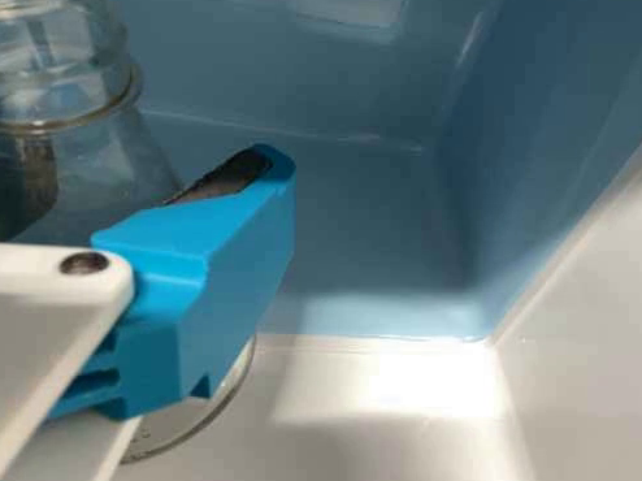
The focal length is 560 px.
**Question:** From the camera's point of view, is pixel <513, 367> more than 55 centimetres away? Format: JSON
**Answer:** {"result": false}

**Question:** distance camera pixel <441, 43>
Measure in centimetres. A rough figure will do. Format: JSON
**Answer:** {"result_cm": 28}

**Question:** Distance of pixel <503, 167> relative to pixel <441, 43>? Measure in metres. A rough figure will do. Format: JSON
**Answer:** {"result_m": 0.08}

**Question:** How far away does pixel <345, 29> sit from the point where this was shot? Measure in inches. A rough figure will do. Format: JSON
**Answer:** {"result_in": 11}

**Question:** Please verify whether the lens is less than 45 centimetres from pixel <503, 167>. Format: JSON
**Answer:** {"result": true}

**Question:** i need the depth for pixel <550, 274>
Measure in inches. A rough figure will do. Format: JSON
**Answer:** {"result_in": 8}

